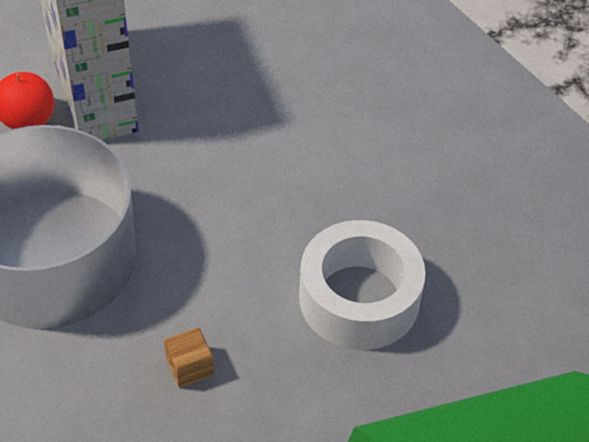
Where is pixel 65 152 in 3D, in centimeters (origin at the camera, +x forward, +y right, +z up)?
(113.4, -22.1, 6.6)

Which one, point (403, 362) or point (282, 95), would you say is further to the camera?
point (282, 95)

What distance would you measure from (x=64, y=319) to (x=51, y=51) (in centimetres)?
36.5

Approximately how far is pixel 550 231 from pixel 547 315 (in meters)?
0.10

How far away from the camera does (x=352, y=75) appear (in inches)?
51.10

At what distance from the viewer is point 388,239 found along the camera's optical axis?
109.7 cm

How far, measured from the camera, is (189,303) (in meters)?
1.10

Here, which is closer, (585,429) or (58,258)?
(585,429)

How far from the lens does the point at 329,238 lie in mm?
1096

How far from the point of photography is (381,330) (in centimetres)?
105.5

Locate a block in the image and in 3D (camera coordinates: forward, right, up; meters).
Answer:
(189, 356), at (1.029, -0.092, -0.119)

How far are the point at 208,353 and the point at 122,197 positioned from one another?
0.19 meters

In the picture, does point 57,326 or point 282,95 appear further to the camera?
point 282,95

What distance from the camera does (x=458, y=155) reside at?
1.23 metres

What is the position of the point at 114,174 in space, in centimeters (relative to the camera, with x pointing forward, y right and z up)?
(111.5, -17.1, 4.4)

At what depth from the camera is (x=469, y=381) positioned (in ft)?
3.48

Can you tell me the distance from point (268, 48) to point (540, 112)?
310 millimetres

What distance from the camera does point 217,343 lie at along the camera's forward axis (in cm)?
107.7
